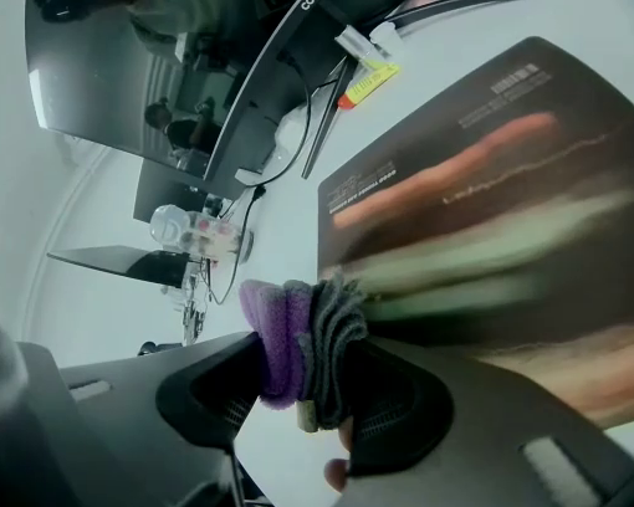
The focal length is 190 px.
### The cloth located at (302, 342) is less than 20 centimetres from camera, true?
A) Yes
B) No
A

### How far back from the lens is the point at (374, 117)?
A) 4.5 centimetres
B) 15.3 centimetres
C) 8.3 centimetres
B

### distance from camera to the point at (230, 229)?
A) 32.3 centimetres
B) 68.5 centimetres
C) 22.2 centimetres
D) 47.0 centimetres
A

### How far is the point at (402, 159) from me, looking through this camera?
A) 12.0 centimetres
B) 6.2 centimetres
A

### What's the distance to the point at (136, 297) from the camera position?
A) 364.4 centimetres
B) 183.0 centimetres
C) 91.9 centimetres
B

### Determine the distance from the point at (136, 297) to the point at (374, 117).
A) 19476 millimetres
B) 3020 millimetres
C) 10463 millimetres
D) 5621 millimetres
B

